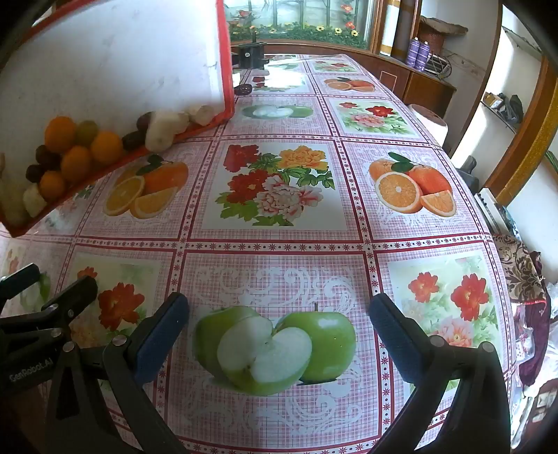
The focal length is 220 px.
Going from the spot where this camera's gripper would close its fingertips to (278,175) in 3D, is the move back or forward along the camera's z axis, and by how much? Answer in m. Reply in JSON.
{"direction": "forward", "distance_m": 0.036}

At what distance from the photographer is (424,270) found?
4.62 inches

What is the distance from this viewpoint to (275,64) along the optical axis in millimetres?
374

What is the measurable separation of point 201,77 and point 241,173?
122 mm

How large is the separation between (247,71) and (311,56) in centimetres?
21.1

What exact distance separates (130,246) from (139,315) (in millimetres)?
54

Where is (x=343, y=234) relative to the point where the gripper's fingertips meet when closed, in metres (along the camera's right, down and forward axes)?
(0.042, -0.035, 0.007)

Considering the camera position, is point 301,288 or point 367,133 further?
point 367,133

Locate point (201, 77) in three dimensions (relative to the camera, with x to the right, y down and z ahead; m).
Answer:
(-0.078, -0.160, 0.168)

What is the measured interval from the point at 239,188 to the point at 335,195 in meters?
0.072

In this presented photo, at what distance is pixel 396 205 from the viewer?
5.80 inches

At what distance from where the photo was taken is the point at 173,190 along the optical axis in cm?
15.9

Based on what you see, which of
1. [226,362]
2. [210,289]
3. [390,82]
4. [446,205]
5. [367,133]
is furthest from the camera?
[390,82]

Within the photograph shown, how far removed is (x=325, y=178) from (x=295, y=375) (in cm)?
14.0

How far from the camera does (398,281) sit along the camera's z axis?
0.115m

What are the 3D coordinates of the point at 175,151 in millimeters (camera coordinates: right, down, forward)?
(-103, -82, 189)

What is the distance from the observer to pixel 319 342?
0.100 m

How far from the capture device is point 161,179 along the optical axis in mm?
167

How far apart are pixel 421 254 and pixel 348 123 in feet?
0.548

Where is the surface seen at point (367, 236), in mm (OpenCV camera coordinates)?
(60, 2, 135)

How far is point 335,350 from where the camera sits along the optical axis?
97mm

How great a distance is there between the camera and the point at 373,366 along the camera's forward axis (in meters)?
0.090

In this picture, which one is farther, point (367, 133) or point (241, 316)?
point (367, 133)

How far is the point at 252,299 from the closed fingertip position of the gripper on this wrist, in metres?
0.021

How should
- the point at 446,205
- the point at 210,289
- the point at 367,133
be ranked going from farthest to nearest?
the point at 367,133 → the point at 446,205 → the point at 210,289

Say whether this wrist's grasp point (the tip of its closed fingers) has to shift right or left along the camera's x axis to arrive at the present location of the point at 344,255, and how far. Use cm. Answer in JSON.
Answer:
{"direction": "right", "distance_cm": 4.1}
